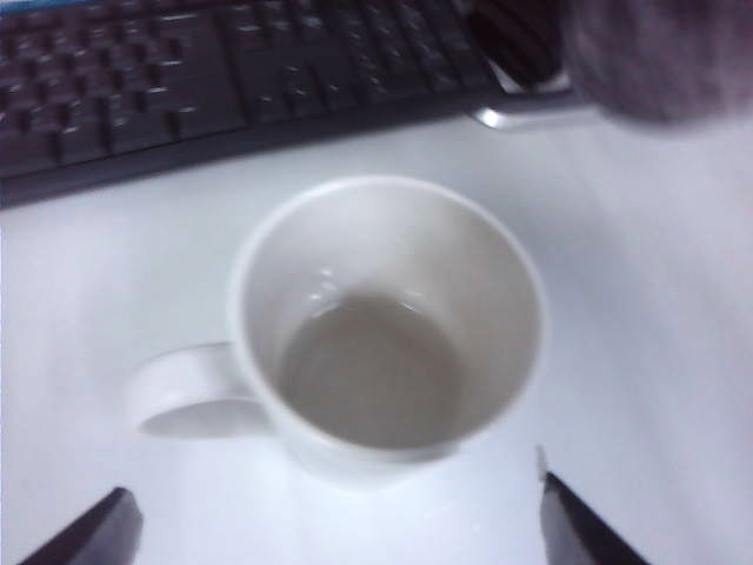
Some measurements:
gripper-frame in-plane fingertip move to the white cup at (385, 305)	8 millimetres to the right, then 33 millimetres down
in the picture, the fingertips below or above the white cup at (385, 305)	below
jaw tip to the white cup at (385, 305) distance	124 millimetres
